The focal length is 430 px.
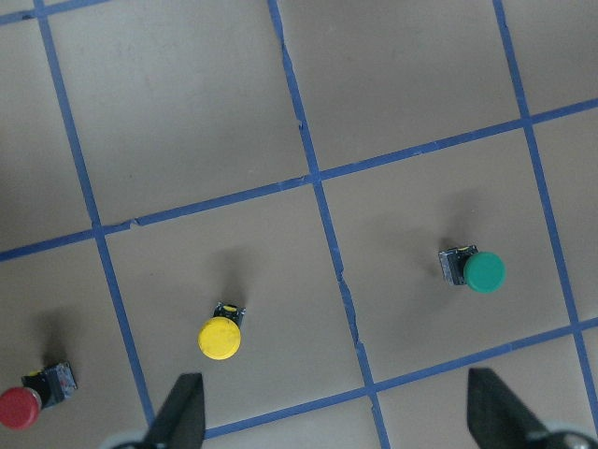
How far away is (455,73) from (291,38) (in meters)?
0.18

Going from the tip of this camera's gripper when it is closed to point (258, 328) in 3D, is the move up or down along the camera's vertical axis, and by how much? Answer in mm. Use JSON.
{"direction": "down", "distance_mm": 55}

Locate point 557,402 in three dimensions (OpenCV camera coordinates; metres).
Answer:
(0.285, 0.198, 0.480)

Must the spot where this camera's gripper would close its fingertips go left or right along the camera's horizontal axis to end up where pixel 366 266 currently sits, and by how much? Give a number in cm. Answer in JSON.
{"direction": "right", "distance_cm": 6.0}

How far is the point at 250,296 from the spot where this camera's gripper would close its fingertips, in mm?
318

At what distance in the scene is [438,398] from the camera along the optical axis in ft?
1.56

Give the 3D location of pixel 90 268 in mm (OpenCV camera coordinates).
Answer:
(-226, 47, 465)

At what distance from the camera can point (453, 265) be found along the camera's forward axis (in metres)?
0.44

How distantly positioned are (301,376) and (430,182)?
25.3cm

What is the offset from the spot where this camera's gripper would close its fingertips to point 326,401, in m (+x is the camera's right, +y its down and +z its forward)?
(0.016, 0.136, 0.314)

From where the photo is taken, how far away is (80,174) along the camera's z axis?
0.46m

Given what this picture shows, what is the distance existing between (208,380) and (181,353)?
0.136 feet

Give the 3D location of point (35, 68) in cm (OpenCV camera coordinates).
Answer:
(-28.2, -16.6, 46.0)

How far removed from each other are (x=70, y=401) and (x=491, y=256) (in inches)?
18.02

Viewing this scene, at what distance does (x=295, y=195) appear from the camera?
0.47m

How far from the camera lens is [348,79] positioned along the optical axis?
18.44 inches

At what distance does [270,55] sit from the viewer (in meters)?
0.47

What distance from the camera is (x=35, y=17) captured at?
1.505ft

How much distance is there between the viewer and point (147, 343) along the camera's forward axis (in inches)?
18.44

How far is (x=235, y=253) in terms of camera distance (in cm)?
46.9

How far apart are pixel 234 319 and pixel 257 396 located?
0.320 feet

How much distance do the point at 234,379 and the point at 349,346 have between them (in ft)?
0.43
